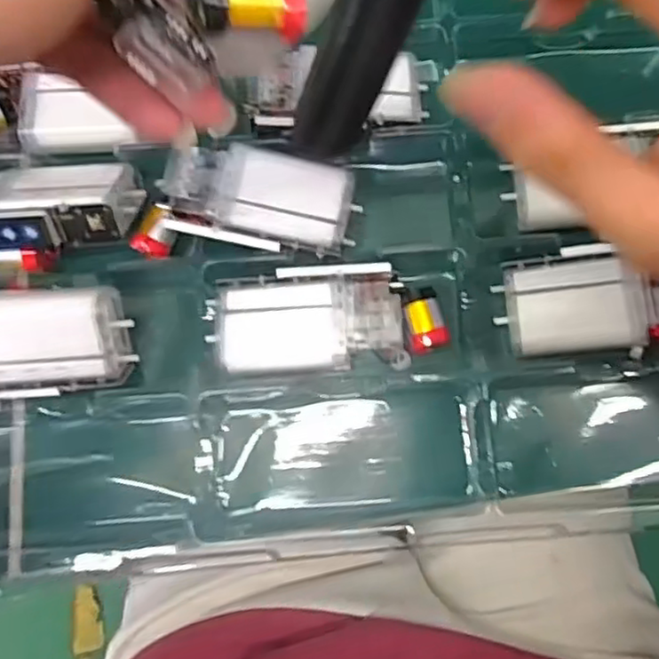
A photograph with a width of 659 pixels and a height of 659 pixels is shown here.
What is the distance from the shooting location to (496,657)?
0.40m

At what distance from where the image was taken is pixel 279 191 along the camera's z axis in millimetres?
285

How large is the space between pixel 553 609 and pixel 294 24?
395mm

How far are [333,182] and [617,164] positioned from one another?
0.533 ft

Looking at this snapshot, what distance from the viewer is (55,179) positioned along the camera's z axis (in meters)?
0.30

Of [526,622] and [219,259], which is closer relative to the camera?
[219,259]

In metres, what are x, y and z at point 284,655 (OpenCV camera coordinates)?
(-0.021, 0.176, 0.391)

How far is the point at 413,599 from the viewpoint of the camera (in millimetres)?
445

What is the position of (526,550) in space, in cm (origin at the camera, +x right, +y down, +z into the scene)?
(13.1, 14.1, 43.1)

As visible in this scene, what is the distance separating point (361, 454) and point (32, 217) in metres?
0.17

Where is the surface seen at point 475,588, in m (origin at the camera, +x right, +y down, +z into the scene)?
(0.098, 0.165, 0.437)

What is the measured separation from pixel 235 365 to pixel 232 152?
3.63 inches

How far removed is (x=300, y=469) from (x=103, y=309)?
106mm

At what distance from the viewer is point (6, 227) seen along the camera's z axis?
0.29 m

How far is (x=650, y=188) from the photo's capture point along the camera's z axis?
0.14 m

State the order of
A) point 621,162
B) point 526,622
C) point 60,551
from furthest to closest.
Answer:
point 526,622, point 60,551, point 621,162

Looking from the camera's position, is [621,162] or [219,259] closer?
[621,162]

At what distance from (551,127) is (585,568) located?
0.37m

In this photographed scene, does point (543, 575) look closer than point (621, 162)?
No

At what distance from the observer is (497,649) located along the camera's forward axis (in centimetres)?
40.4

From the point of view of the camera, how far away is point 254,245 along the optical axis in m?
0.29

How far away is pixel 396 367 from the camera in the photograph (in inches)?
11.36

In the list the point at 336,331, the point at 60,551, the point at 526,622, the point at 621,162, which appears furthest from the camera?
the point at 526,622
